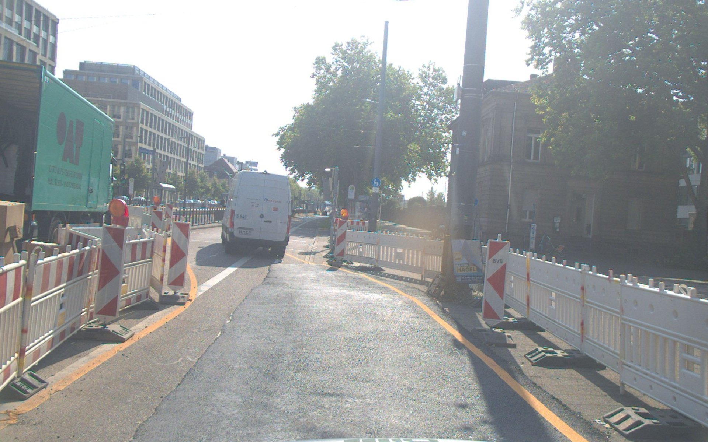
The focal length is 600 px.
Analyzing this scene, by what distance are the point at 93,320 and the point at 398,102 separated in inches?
2141

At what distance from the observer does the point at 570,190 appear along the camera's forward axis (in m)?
40.1

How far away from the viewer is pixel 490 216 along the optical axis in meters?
40.1

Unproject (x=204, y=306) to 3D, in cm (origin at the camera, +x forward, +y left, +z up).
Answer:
(983, 256, -140)

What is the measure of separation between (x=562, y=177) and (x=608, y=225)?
4.46 metres

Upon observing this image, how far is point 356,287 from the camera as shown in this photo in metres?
12.4

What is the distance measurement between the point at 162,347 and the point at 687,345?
5.39 meters

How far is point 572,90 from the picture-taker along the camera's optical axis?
36684mm

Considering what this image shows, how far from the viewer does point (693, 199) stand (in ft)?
115

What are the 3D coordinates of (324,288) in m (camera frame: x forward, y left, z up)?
(12.09, 0.72, -1.37)

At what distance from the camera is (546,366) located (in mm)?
6775

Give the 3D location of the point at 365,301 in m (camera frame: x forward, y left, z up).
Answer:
(10.26, -0.09, -1.38)

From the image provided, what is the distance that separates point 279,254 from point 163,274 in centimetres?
968

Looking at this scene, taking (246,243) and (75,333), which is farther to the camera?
(246,243)

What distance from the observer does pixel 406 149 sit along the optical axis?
56.3 m

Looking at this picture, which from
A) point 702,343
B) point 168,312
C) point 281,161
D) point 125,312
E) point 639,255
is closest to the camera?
point 702,343

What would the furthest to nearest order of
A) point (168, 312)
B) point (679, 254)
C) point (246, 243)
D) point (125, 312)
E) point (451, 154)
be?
point (451, 154) → point (679, 254) → point (246, 243) → point (168, 312) → point (125, 312)

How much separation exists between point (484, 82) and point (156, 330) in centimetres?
765

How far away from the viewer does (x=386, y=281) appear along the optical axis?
1375cm

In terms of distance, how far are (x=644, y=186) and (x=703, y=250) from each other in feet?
23.7

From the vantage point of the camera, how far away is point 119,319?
24.0ft

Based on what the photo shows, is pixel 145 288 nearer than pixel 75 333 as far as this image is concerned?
No
